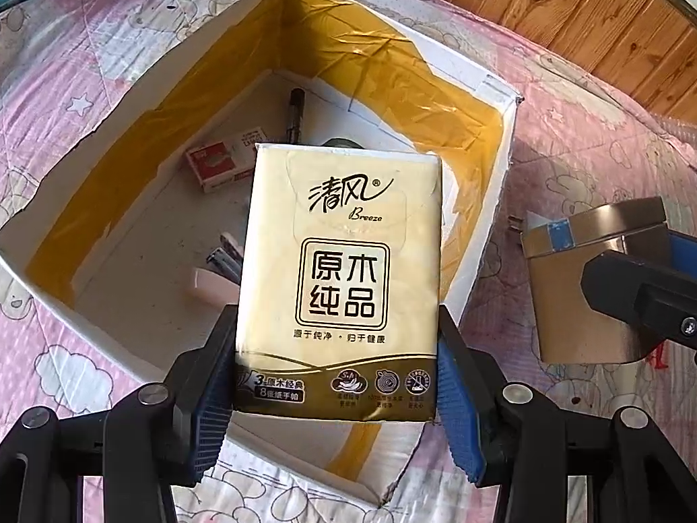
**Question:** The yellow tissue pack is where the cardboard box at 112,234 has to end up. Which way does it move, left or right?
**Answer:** right

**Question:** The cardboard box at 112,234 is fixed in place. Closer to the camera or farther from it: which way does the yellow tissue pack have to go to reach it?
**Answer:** farther

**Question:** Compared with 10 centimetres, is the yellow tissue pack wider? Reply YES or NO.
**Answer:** NO

